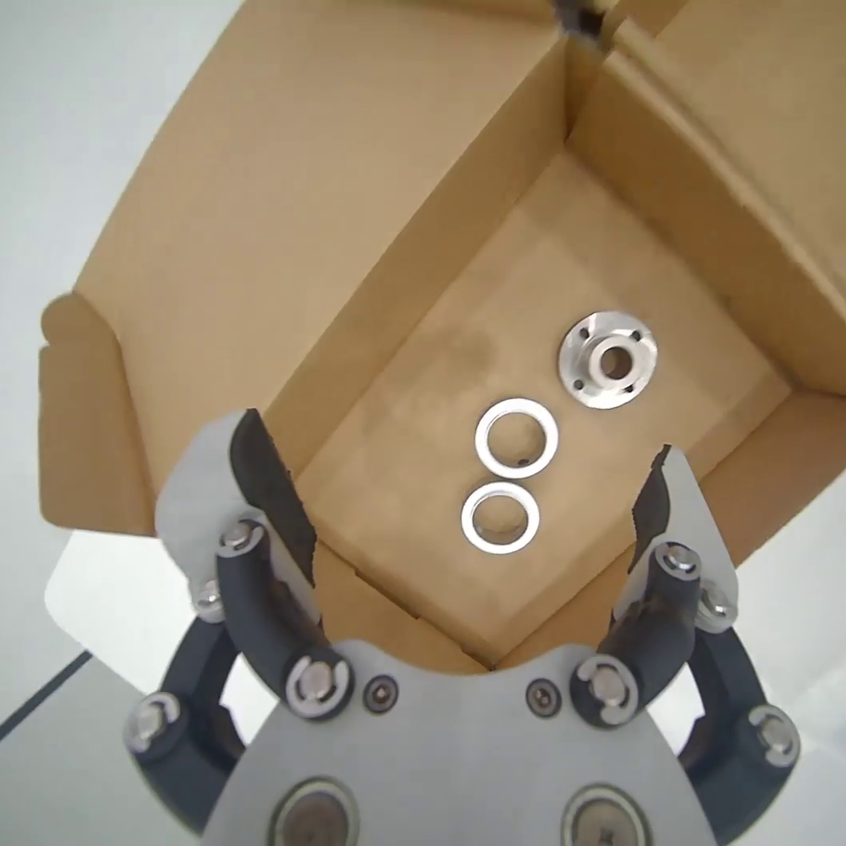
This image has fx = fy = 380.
A grasp on the flanged hub requires a jaw opening of about 5.7 centimeters.
